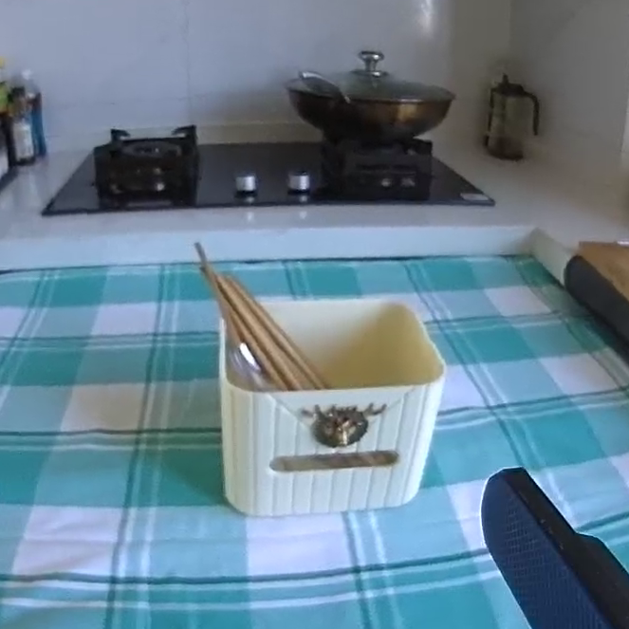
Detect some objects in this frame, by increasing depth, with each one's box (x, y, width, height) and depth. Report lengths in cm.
cream plastic container: [218, 299, 227, 217], 40.6 cm
wooden chopsticks: [195, 244, 132, 147], 47.5 cm
black gas stove: [45, 126, 447, 89], 101.6 cm

